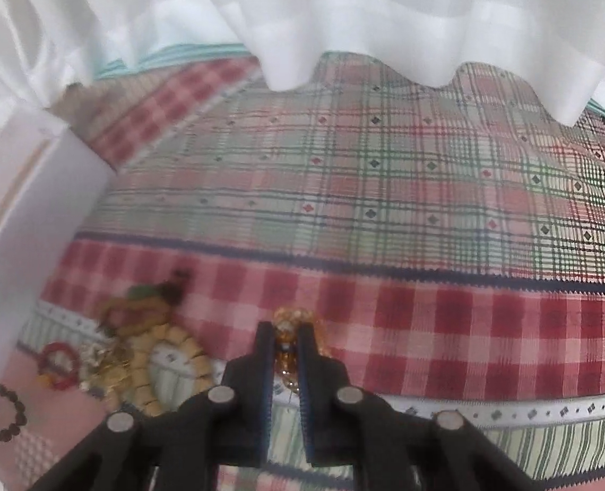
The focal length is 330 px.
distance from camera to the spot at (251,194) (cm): 29.9
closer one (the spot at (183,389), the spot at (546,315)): spot at (546,315)
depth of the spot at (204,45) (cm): 41.1
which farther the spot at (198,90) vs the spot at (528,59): spot at (198,90)
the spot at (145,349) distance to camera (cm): 25.1
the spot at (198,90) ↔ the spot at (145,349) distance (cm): 32.8
